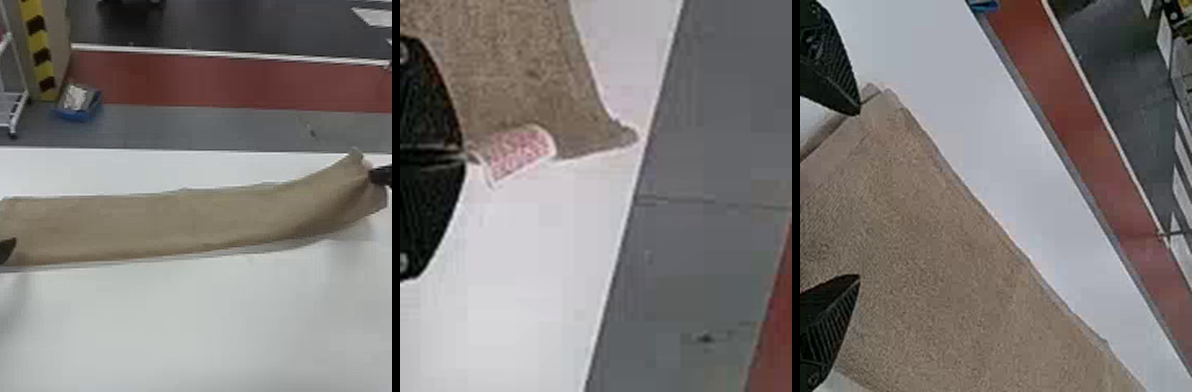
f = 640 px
Prompt: Which one is deeper in the image, the point at (x=527, y=325) or the point at (x=625, y=369)?
Response: the point at (x=625, y=369)

Prompt: If I'm looking through this camera, how far away is the point at (x=545, y=54)?
Response: around 32 cm

Prompt: Please report the distance between the lens and the point at (x=778, y=375).
Response: around 224 cm

